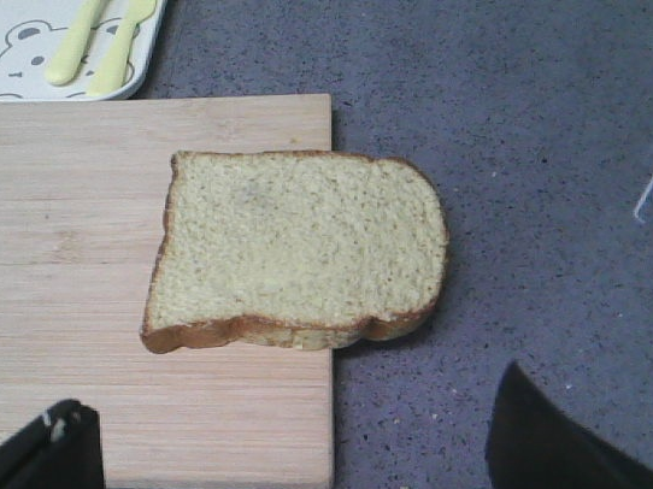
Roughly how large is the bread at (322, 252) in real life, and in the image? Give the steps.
True size ≈ 13.7 cm
Edges: (159, 252), (445, 252)
Size in the image = 445 - 159 = 286 px
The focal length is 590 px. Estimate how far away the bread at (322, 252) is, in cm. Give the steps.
Distance from the camera = focal length × true size / size in the image = 590 × 13.7 / 286 = 28.3 cm
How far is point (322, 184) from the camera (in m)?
0.307
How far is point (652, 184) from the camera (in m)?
0.329
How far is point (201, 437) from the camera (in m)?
0.255
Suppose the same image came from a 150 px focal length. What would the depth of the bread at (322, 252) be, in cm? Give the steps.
Distance from the camera = focal length × true size / size in the image = 150 × 13.7 / 286 = 7.2 cm
